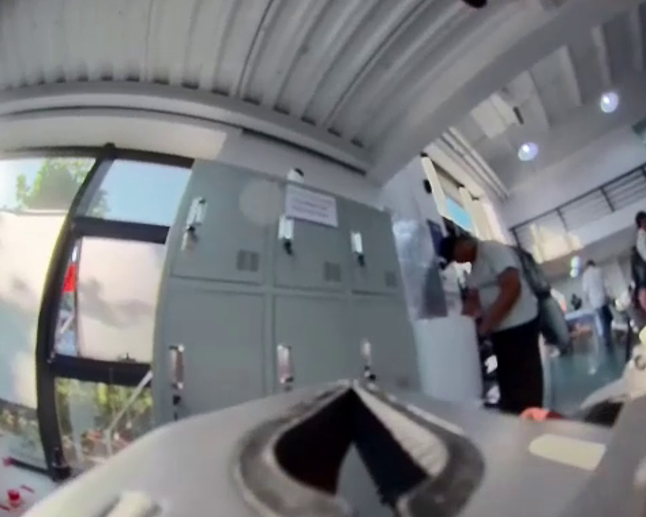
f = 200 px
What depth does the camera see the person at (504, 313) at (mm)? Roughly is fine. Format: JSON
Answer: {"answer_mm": 902}
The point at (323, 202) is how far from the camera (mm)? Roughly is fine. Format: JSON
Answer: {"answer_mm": 857}
